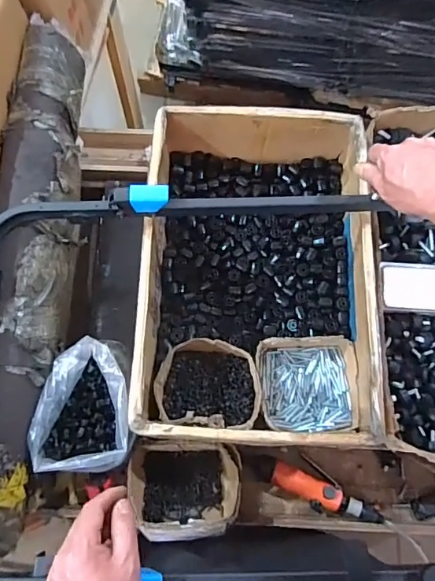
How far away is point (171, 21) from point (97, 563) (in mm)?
1668

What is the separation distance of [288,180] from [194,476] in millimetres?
551

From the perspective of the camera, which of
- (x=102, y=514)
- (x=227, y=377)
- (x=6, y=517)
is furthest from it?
(x=227, y=377)

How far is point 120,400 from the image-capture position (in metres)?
0.675

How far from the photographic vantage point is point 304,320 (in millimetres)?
817

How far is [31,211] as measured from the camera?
0.683 metres

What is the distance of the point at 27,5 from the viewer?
0.823 metres

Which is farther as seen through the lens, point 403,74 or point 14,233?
point 403,74

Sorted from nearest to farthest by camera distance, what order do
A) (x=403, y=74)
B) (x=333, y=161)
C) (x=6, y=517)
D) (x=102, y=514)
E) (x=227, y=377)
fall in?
(x=102, y=514)
(x=6, y=517)
(x=227, y=377)
(x=333, y=161)
(x=403, y=74)

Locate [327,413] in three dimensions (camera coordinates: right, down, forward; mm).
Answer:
(174, 194, 765)

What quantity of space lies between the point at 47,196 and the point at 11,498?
1.414ft

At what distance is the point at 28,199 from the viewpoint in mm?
719

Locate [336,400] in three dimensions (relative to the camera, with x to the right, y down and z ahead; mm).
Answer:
(191, 176, 779)

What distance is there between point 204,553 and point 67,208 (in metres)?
0.552

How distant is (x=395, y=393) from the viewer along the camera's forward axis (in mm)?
764

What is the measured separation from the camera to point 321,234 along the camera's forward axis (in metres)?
0.841

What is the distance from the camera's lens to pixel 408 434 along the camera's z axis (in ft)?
2.472

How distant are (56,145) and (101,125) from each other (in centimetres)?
61.0

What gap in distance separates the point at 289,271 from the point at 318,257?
0.056 meters

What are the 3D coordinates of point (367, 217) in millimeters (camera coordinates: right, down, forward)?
(232, -113, 742)

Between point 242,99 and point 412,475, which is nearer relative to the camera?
point 412,475

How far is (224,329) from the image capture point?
32.45 inches

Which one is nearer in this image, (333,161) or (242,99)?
(333,161)
